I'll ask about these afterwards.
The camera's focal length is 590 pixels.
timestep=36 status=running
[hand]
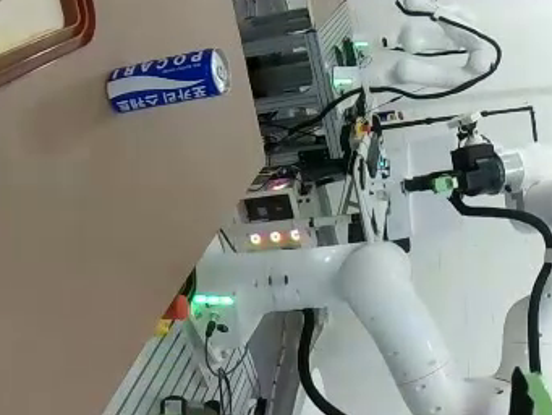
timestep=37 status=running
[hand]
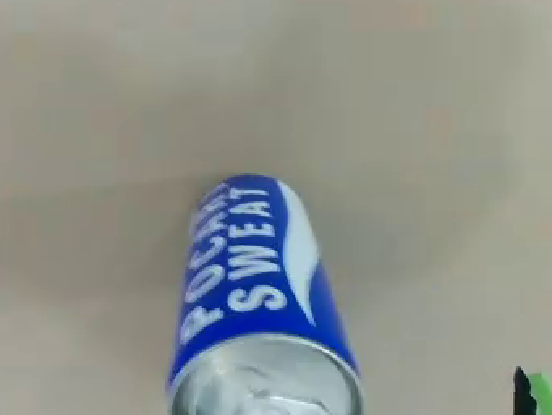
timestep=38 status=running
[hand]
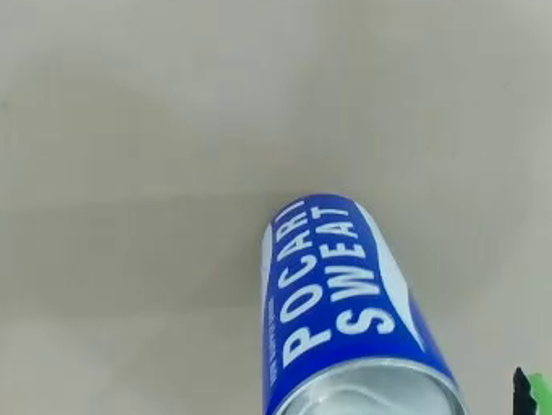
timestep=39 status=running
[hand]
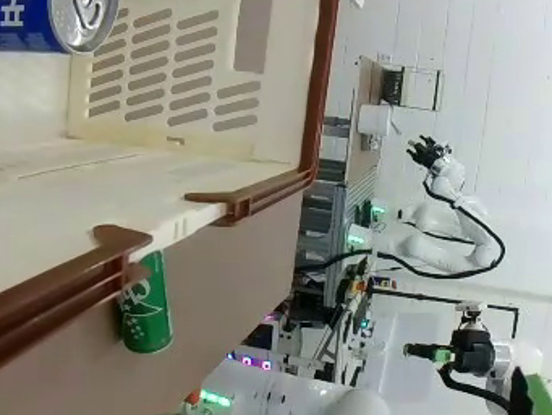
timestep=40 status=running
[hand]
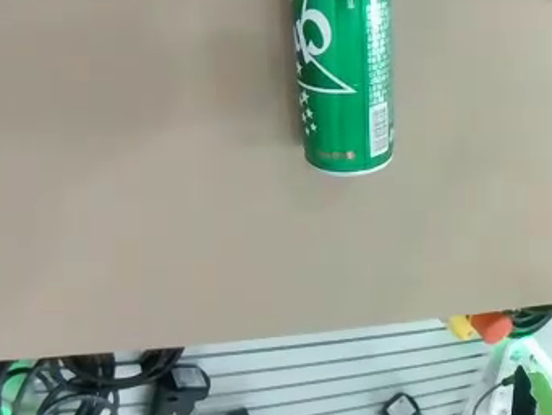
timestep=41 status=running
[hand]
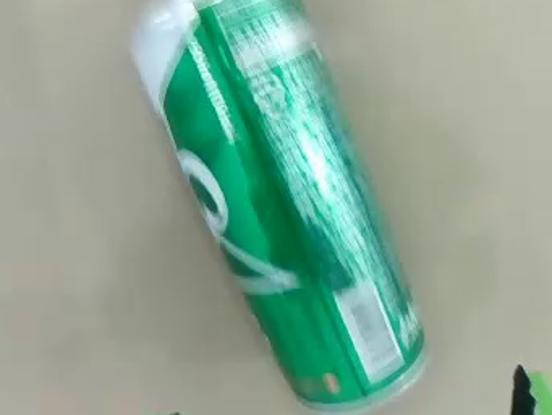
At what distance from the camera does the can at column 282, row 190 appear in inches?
6.3 in

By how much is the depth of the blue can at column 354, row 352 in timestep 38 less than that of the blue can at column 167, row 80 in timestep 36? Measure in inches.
19.0 in

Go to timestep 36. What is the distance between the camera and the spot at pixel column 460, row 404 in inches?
36.4 in

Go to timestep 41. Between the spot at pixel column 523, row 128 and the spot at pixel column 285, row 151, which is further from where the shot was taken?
the spot at pixel column 523, row 128

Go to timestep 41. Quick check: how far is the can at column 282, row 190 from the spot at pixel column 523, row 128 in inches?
4.4 in

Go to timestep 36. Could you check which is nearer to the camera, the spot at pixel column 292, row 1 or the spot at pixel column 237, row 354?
the spot at pixel column 237, row 354

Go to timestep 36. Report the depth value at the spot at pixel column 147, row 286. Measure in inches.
27.2 in

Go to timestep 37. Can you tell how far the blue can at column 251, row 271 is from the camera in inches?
6.4 in

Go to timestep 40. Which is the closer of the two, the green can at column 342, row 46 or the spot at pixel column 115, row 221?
the green can at column 342, row 46

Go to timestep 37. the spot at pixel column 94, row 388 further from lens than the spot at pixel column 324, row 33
yes

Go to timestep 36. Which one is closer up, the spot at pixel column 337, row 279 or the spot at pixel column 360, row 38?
the spot at pixel column 337, row 279

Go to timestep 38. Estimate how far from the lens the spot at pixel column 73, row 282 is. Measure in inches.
10.2 in

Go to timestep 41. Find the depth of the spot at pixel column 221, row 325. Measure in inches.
8.9 in

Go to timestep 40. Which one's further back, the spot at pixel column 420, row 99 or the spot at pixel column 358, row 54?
the spot at pixel column 420, row 99

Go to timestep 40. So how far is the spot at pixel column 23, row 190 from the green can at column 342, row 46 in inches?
7.5 in

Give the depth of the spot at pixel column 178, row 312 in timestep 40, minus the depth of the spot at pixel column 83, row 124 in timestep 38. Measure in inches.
6.2 in

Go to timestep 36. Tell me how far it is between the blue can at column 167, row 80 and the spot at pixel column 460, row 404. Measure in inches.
27.9 in

